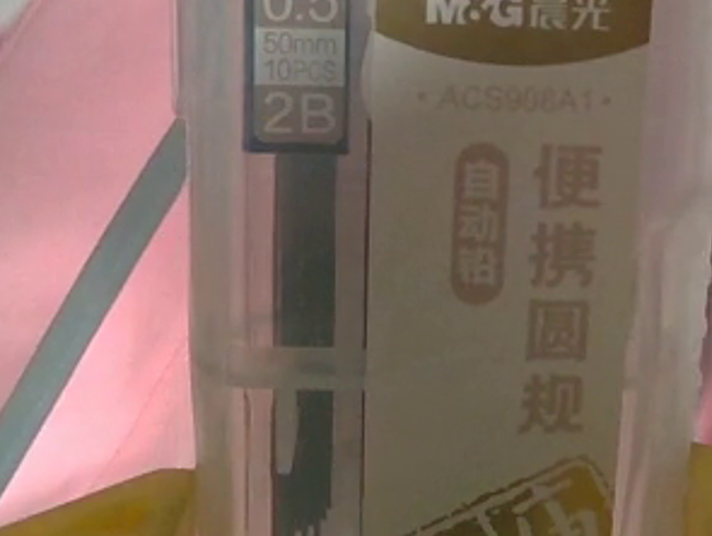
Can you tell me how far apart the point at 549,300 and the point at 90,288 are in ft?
0.565

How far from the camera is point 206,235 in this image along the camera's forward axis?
0.277 feet

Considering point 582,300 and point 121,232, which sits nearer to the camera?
point 582,300

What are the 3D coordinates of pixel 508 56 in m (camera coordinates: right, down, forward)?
(0.012, -0.017, 0.075)

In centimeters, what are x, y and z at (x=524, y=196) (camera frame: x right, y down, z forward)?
(1.4, -0.6, 7.7)

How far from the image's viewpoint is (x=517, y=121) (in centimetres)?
7.6

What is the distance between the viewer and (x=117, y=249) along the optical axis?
0.754 ft

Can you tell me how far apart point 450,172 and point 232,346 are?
2.4cm

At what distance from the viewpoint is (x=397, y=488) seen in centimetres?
8.4

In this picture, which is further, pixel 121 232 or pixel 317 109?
pixel 121 232

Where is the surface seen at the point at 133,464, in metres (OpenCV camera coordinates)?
(-0.048, 0.043, 0.218)

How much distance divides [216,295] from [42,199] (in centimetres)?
18.1

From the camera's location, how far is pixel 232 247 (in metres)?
0.083

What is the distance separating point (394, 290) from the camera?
0.262 feet

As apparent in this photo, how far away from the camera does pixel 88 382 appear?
224 millimetres

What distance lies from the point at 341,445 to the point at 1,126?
0.701ft

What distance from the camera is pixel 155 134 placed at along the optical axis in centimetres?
23.5

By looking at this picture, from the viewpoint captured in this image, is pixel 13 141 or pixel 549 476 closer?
pixel 549 476

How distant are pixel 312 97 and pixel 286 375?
24 millimetres

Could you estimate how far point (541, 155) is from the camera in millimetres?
76
